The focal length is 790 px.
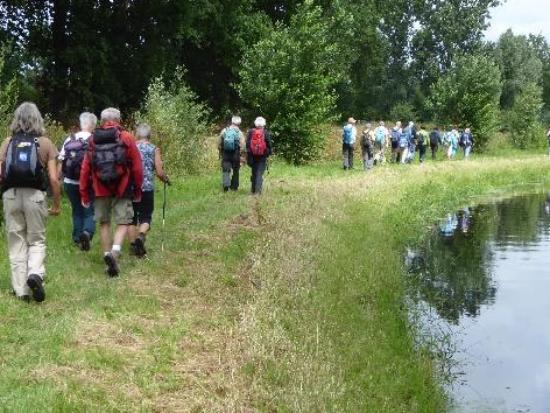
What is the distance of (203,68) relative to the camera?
142 feet

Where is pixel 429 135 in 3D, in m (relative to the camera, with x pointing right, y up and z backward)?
(7.96, 3.64, -40.58)

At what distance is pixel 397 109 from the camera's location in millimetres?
70803

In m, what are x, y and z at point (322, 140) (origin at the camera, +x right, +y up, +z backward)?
(1.96, 2.73, -32.67)

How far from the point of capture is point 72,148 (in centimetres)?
1102

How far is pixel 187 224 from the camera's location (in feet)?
46.9

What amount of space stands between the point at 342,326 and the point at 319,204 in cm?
841

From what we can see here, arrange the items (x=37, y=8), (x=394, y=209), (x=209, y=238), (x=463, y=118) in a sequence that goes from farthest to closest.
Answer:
(x=463, y=118) > (x=37, y=8) > (x=394, y=209) > (x=209, y=238)

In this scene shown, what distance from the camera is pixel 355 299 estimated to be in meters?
10.3

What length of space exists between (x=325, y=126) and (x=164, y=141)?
40.1 ft

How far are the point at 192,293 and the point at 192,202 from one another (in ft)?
28.0

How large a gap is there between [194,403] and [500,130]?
58.2 m

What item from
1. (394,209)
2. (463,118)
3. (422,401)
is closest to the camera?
(422,401)

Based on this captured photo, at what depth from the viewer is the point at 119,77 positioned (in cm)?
3311

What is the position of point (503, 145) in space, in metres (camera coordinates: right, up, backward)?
(16.32, 4.36, -56.03)

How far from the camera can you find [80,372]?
624 centimetres

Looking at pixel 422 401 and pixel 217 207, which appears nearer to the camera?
pixel 422 401

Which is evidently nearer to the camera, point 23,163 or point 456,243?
point 23,163

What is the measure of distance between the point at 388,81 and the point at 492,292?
64130 millimetres

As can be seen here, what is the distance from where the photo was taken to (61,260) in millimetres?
10595

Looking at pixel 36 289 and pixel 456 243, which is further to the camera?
pixel 456 243

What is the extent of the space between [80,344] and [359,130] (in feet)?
142

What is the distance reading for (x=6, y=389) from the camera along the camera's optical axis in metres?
5.80
